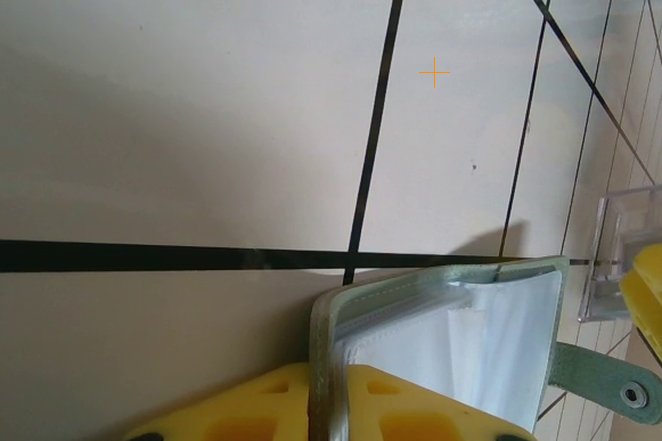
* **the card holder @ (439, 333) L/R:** Right.
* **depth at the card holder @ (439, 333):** 12.9 centimeters.
